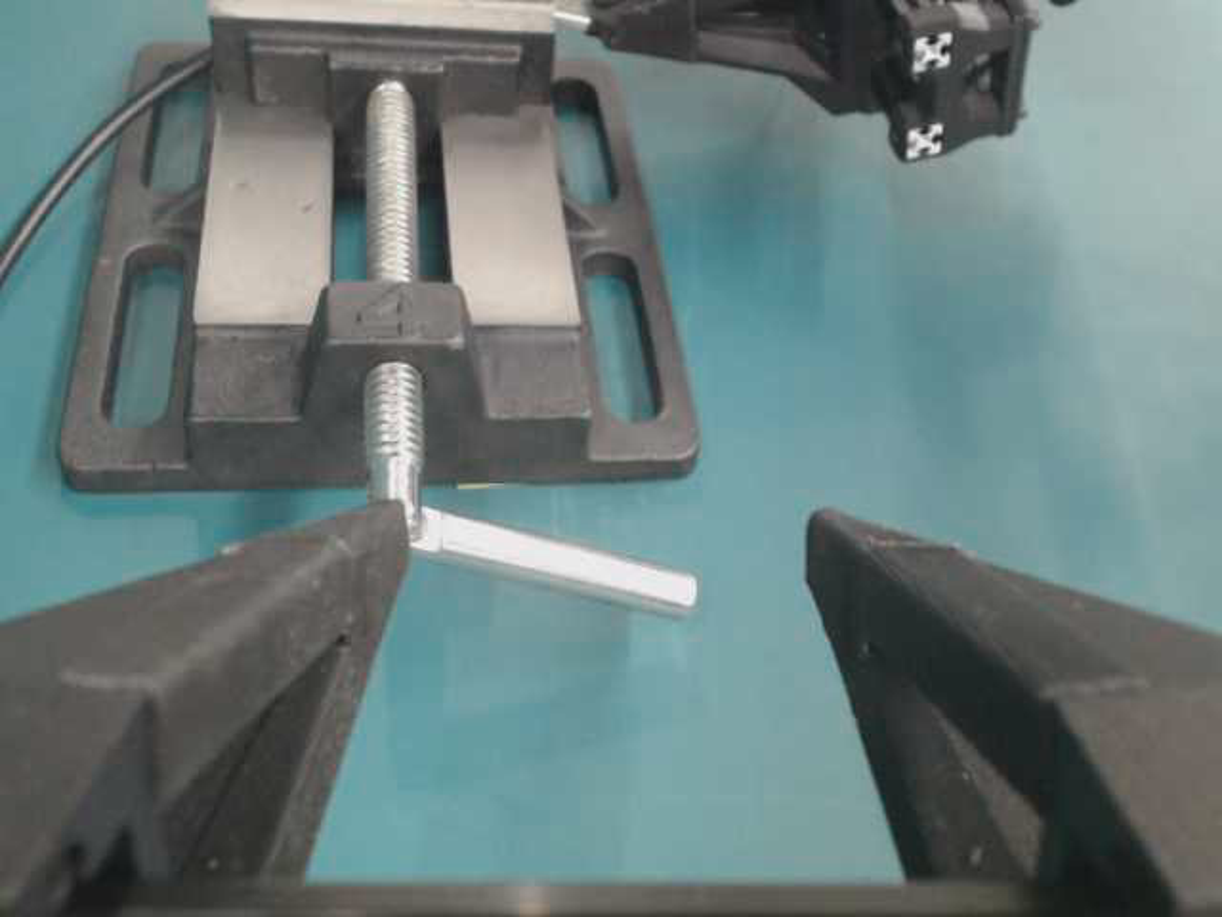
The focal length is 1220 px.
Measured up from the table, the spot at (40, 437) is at 0 cm.
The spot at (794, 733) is 0 cm above the table.
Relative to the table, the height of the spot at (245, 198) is 3 cm.
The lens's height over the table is 25 cm.
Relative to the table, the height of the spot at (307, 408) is 3 cm.
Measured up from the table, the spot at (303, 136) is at 3 cm.
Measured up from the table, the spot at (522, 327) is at 3 cm.
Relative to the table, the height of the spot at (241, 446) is 2 cm.
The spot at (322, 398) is 3 cm above the table.
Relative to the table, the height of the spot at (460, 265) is 3 cm.
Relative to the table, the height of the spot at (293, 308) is 3 cm.
